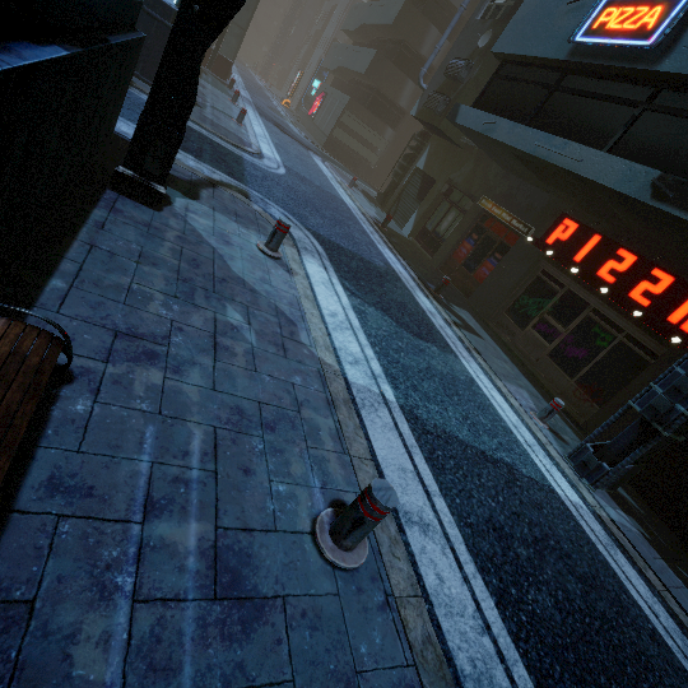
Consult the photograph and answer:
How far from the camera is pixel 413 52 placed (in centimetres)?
2581

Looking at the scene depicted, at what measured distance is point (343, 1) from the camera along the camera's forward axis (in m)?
46.6

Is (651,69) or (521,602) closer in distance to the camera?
(521,602)

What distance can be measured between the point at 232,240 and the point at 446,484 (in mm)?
4653

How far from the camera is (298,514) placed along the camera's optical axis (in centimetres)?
303

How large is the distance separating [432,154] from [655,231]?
1212 centimetres

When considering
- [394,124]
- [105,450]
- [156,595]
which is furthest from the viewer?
[394,124]

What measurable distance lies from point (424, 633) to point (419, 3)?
32630 mm

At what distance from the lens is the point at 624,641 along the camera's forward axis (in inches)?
159

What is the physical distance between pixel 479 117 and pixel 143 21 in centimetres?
914

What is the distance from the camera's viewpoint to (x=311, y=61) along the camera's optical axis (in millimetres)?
50067

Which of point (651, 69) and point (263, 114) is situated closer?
point (651, 69)

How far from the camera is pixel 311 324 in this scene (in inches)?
220

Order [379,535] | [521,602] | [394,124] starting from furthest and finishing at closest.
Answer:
[394,124] > [521,602] > [379,535]

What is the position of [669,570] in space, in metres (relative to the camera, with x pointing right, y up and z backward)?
(4.86, -3.37, -5.91)

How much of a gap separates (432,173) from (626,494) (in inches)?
562

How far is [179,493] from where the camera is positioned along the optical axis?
104 inches

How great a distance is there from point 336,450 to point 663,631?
448cm

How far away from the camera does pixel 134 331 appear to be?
3.56 metres

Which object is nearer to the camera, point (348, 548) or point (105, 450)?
point (105, 450)

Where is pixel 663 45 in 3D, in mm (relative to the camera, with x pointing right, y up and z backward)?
(5749, 5376, -7092)

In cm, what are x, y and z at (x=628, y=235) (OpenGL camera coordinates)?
(687, 263, -955)

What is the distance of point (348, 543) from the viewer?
287 centimetres
